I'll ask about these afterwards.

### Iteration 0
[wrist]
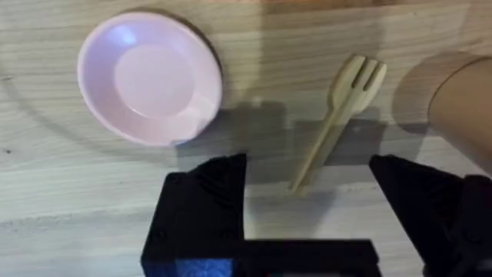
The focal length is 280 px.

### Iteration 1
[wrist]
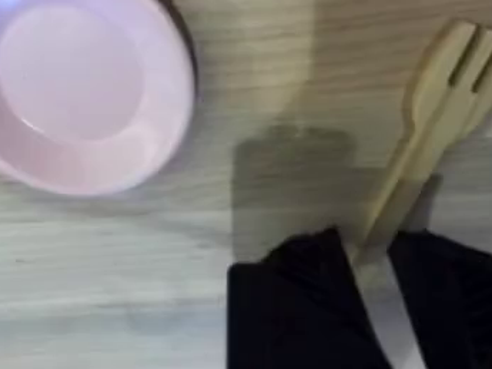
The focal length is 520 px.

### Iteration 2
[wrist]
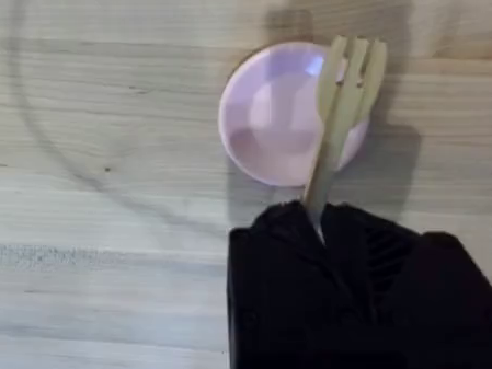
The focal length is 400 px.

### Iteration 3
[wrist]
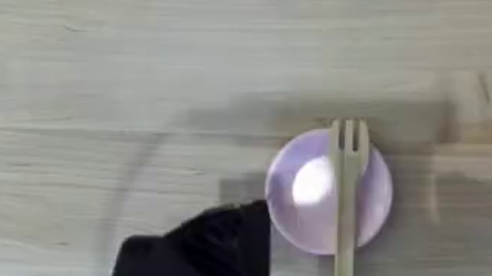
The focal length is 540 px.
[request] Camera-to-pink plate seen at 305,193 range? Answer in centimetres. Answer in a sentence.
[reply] Relative to the camera, the pink plate seen at 305,193 sits at a depth of 34.1 cm.
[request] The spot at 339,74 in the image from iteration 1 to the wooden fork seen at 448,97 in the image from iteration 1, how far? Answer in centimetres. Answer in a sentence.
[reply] The distance separating the spot at 339,74 in the image from iteration 1 and the wooden fork seen at 448,97 in the image from iteration 1 is roughly 3.5 cm.
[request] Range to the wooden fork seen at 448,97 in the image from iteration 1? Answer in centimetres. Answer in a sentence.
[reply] The wooden fork seen at 448,97 in the image from iteration 1 has a depth from the camera of 16.8 cm.
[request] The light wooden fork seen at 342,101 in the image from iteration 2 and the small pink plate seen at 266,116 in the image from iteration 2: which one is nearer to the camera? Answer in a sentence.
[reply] Looking at the light wooden fork seen at 342,101 in the image from iteration 2 and the small pink plate seen at 266,116 in the image from iteration 2, the camera sits closer to the light wooden fork.
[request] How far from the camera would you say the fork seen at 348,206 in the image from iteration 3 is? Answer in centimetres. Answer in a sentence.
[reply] The fork seen at 348,206 in the image from iteration 3 appears at a camera distance of 32.7 cm.
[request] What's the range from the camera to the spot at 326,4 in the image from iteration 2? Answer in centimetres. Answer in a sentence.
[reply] The distance between the camera and the spot at 326,4 in the image from iteration 2 comes out to 20.0 cm.
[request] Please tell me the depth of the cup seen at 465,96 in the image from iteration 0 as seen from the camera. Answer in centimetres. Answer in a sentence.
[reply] The estimated depth of the cup seen at 465,96 in the image from iteration 0 from the camera is 16.8 cm.
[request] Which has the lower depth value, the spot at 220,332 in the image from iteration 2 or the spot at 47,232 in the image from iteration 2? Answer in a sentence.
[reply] For the spot at 220,332 in the image from iteration 2 versus the spot at 47,232 in the image from iteration 2, closer to the camera is the spot at 47,232 in the image from iteration 2.
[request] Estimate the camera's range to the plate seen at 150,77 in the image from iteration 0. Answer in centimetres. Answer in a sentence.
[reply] The plate seen at 150,77 in the image from iteration 0 appears at a camera distance of 16.3 cm.
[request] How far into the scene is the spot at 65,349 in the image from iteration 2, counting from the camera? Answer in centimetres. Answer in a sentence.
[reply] The spot at 65,349 in the image from iteration 2 appears at a camera distance of 31.6 cm.
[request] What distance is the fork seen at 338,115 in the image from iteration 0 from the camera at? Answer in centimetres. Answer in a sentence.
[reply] The depth of the fork seen at 338,115 in the image from iteration 0 is 19.1 cm.
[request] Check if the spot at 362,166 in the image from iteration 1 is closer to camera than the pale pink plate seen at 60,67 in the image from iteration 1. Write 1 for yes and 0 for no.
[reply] 0
